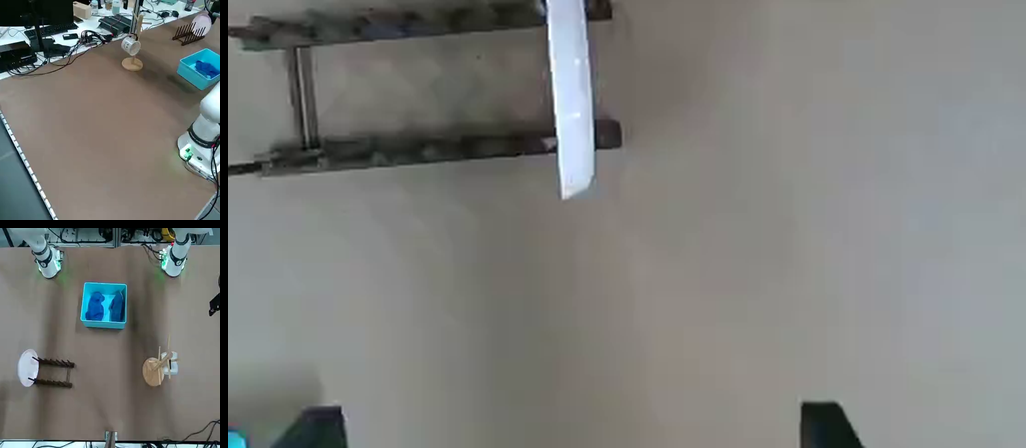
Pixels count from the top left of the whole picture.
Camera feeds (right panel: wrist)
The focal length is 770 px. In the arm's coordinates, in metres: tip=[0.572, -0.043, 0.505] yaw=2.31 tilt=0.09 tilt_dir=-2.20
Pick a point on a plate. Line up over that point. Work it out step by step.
Plate: at (569, 69)
Where the gripper would land: (627, 189)
Offset right in the image: about -0.032 m
Offset up in the image: about 0.091 m
Image right, in the arm's axes = (cos(yaw), sin(yaw)) = (cos(2.31), sin(2.31)) = (-0.674, 0.739)
Image up, in the arm's axes = (-sin(yaw), cos(yaw)) = (-0.739, -0.674)
Move = offset right * image right + offset up * image up = -0.032 * (-0.674, 0.739) + 0.091 * (-0.739, -0.674) = (-0.046, -0.085) m
Target = tip + move = (0.572, -0.043) + (-0.046, -0.085) = (0.526, -0.128) m
Distance to move = sqrt((-0.046)^2 + (-0.085)^2) = 0.097 m
Lined up before moving (within 0.02 m)? 0.097 >= 0.02, so no
